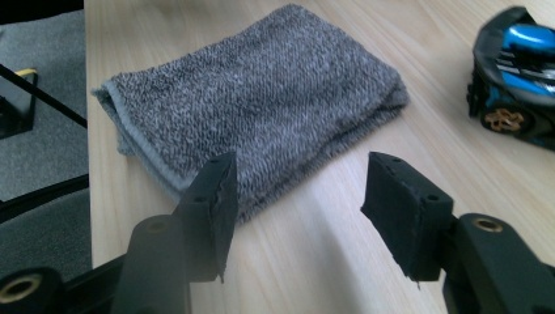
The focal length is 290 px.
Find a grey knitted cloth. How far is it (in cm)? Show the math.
Position in the image: (278, 94)
Edge pixels: (148, 170), (345, 33)
Size in pixels = sqrt((345 - 148)^2 + (170 - 33)^2) = 240 px
Physical size: about 14.1 cm
Depth = focal length * physical size / size in pixels = 290 * 14.1 / 240 = 17.0 cm
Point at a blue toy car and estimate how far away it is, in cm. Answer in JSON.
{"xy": [511, 88], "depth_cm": 14.4}
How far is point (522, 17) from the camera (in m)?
0.17
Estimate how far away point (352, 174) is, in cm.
16.0
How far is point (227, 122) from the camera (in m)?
0.15
